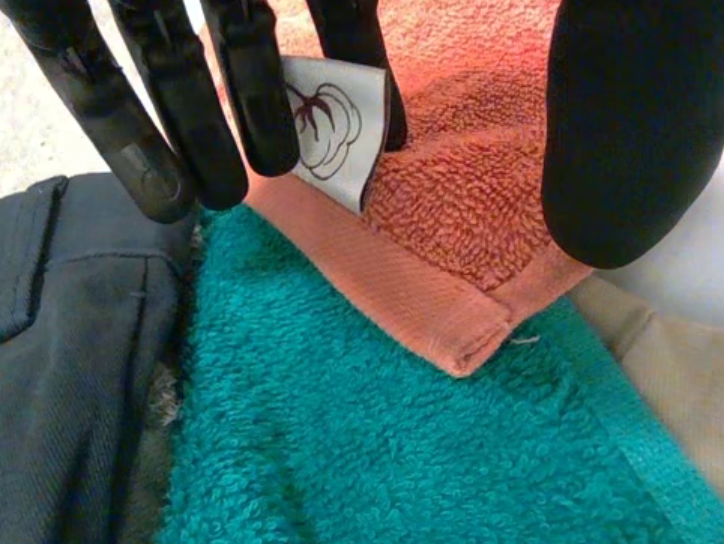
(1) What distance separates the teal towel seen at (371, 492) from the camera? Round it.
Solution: 0.10 m
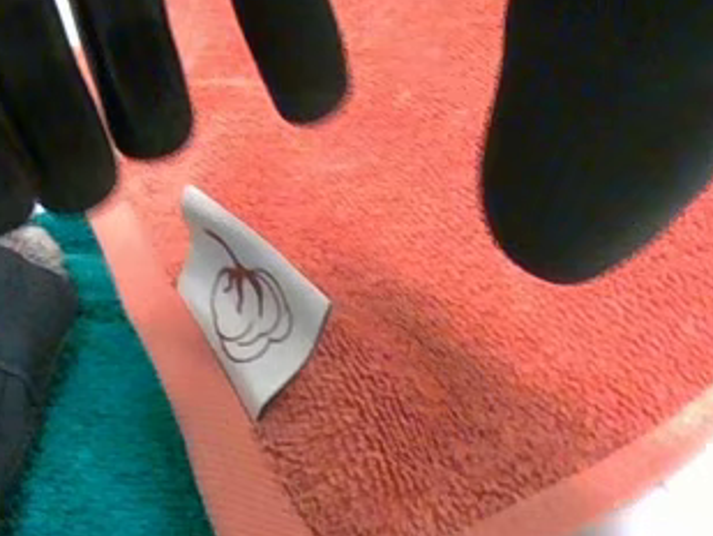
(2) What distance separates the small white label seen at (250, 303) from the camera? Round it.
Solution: 0.21 m
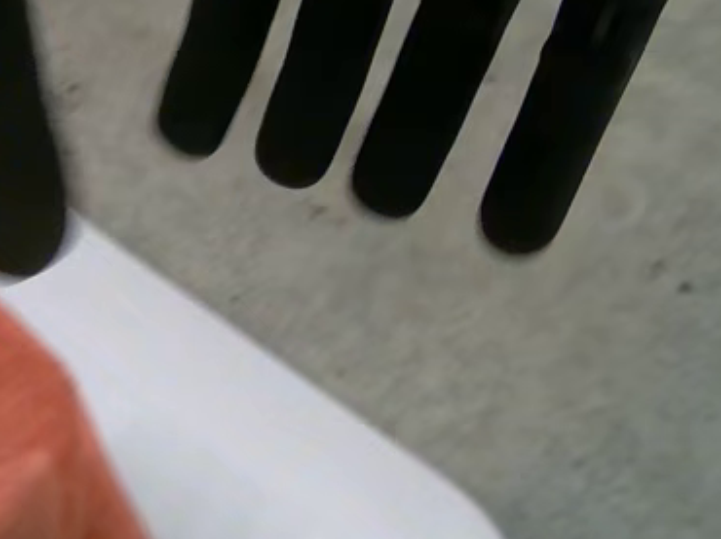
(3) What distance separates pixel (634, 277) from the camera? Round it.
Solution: 0.54 m
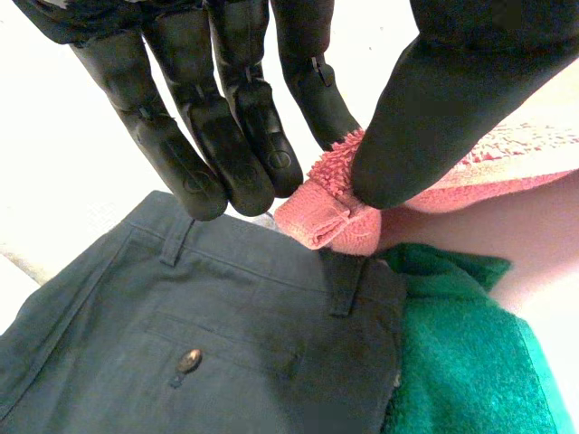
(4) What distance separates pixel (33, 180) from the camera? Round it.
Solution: 0.51 m
